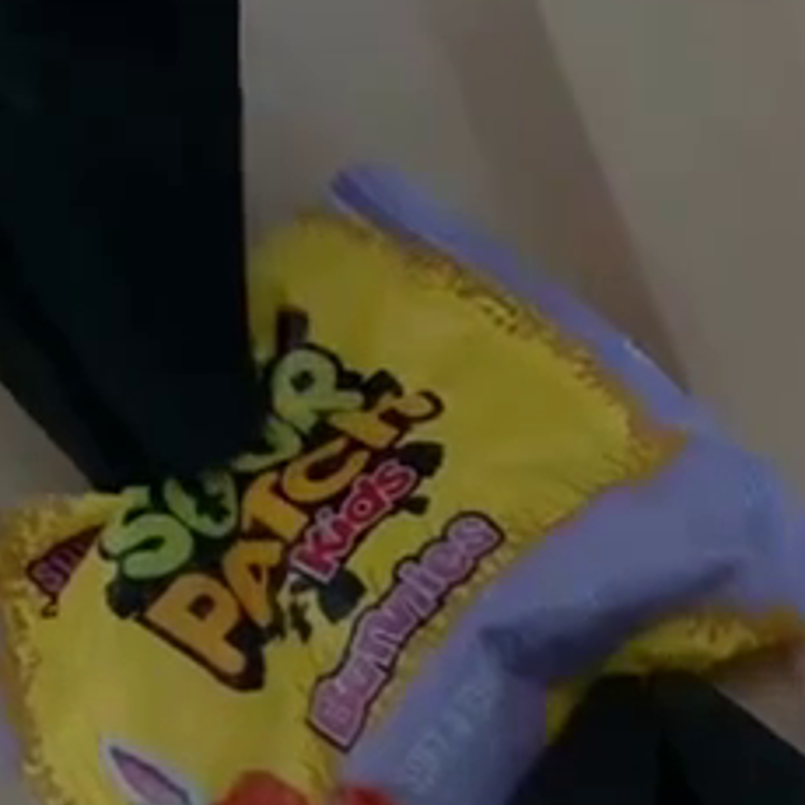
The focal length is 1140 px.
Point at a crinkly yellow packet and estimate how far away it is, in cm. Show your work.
Pixel: (288, 638)
Endpoints: (36, 789), (645, 359)
Apparent size = √((645 − 36)² + (789 − 359)²) = 746 px
Actual size ≈ 7.5 cm
Distance = focal length × actual size / apparent size = 1140 × 7.5 / 746 = 11.5 cm
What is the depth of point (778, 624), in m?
0.110
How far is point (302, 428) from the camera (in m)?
0.120
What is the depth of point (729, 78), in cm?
14.4
